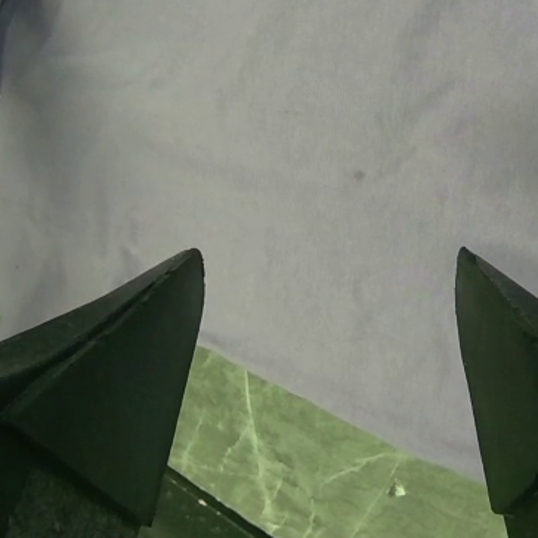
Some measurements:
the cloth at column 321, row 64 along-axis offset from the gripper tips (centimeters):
10.9
